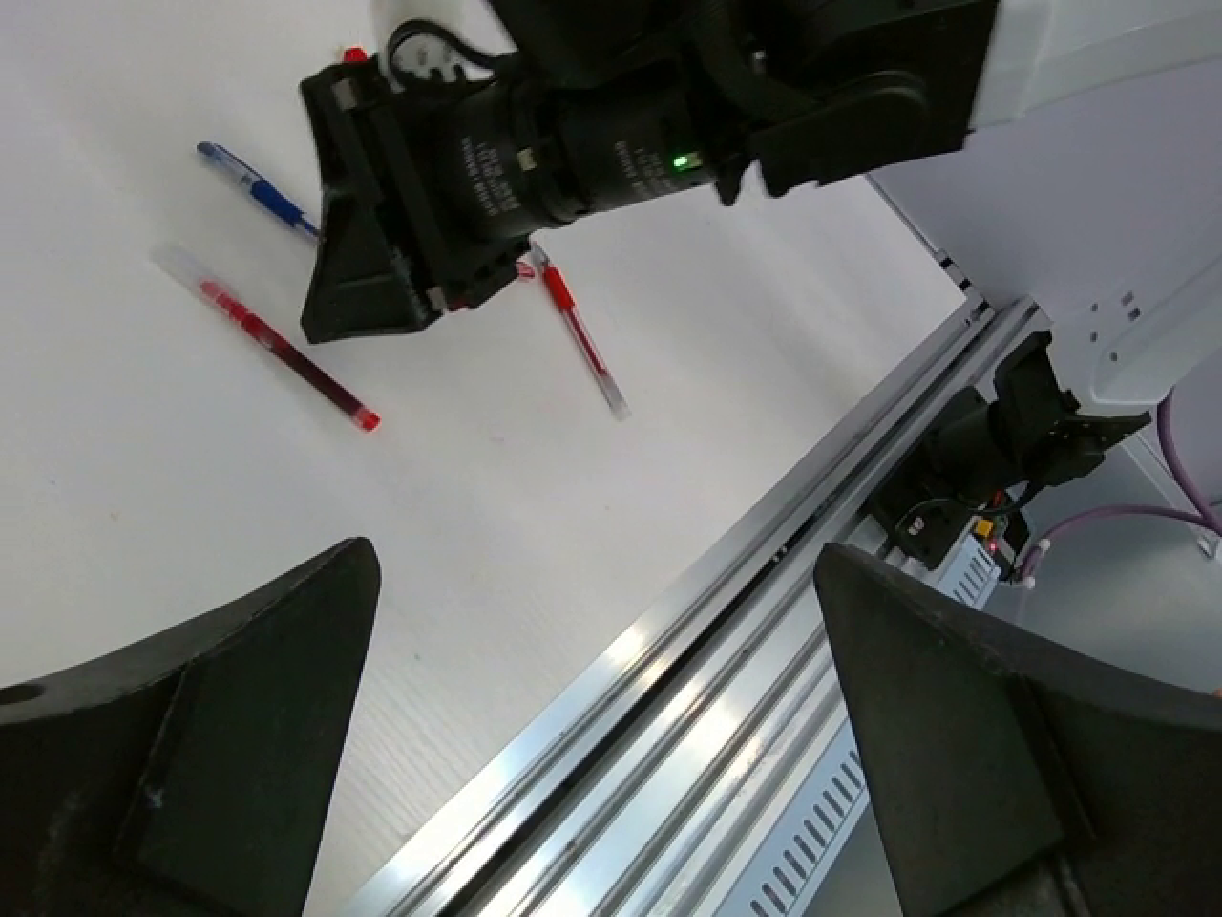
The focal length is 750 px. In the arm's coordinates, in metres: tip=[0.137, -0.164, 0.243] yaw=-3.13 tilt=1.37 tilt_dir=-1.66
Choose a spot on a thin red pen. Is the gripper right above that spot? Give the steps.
Thin red pen: pixel (172, 258)
Going straight down, the gripper lands at: (381, 725)
Offset right in the image ≈ -0.140 m
Offset up in the image ≈ 0.221 m
Image right, in the arm's axes = (cos(yaw), sin(yaw)) = (cos(-3.13), sin(-3.13)) = (-1.000, -0.012)
Image up, in the arm's axes = (-sin(yaw), cos(yaw)) = (0.012, -1.000)
Move = offset right × image right + offset up × image up = -0.140 × (-1.000, -0.012) + 0.221 × (0.012, -1.000) = (0.143, -0.219) m
Target = tip + move = (0.137, -0.164) + (0.143, -0.219) = (0.280, -0.383) m
Length of the move = √(0.143² + (-0.219)²) = 0.262 m
Lined up (within 0.02 m)? 0.262 ≥ 0.02, so no
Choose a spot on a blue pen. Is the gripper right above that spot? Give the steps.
Blue pen: pixel (239, 172)
Going straight down, the gripper lands at: (381, 725)
Offset right in the image ≈ -0.124 m
Offset up in the image ≈ 0.285 m
Image right, in the arm's axes = (cos(yaw), sin(yaw)) = (cos(-3.13), sin(-3.13)) = (-1.000, -0.012)
Image up, in the arm's axes = (-sin(yaw), cos(yaw)) = (0.012, -1.000)
Move = offset right × image right + offset up × image up = -0.124 × (-1.000, -0.012) + 0.285 × (0.012, -1.000) = (0.127, -0.284) m
Target = tip + move = (0.137, -0.164) + (0.127, -0.284) = (0.264, -0.448) m
Length of the move = √(0.127² + (-0.284)²) = 0.311 m
Lined up (within 0.02 m)? 0.311 ≥ 0.02, so no
